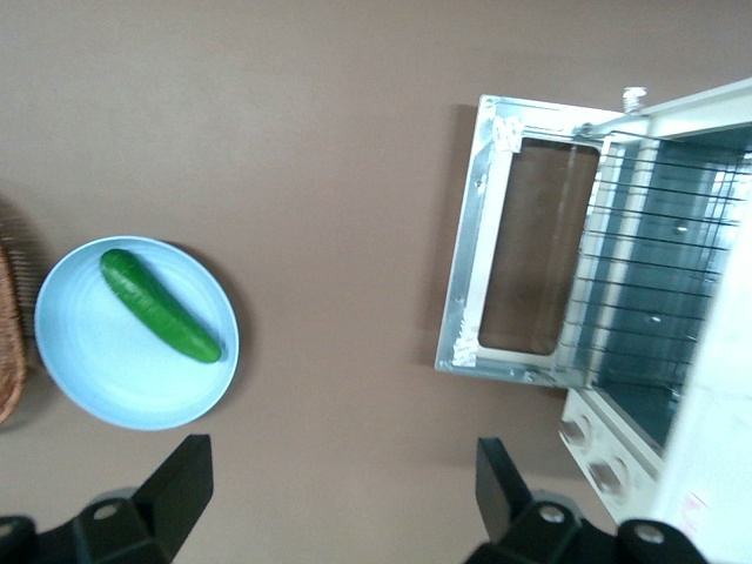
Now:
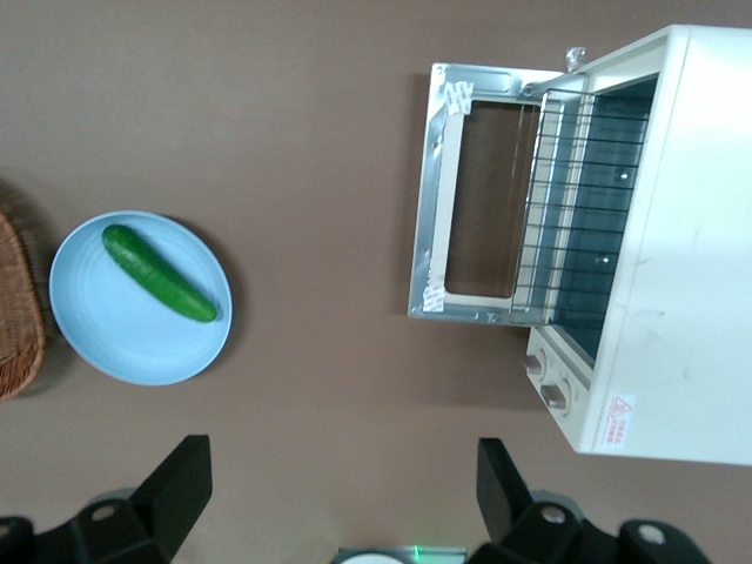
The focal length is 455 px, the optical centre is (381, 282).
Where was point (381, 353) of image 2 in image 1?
[400, 406]
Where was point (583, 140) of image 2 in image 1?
[642, 188]
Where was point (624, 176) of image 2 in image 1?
[681, 230]
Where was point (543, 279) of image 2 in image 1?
[588, 338]
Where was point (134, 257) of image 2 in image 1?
[134, 287]
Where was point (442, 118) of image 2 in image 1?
[488, 154]
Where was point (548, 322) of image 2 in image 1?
[590, 386]
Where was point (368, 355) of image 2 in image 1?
[385, 408]
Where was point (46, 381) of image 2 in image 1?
[23, 416]
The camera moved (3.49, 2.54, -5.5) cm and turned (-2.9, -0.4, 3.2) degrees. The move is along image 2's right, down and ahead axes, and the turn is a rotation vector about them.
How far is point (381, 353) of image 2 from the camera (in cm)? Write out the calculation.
In image 1: (400, 406)
Lens distortion: small
Without the rotation = (400, 406) rotated by (2.9, 0.4, -3.2) degrees = (409, 380)
Shift in x = 409 - 381 = 28 px
Pixels from centre = 409 - 381 = 28 px
Depth = (focal length * move right - pixels from centre * move ahead) / shift = (455 * 3.49 - 28 * (-5.5)) / 28 = (1587.95 - (-154)) / 28 = 1741.95 / 28 = 62.2 cm
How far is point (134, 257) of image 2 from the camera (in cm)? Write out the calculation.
In image 1: (134, 287)
Lens distortion: small
Without the rotation = (134, 287) rotated by (2.9, 0.4, -3.2) degrees = (138, 278)
Shift in y = 278 - 257 = 21 px
Pixels from centre = 278 - 282 = -4 px
Depth = (focal length * move down - pixels from centre * move ahead) / shift = (455 * 2.54 - (-4) * (-5.5)) / 21 = (1155.7 - 22) / 21 = 1133.7 / 21 = 54.0 cm
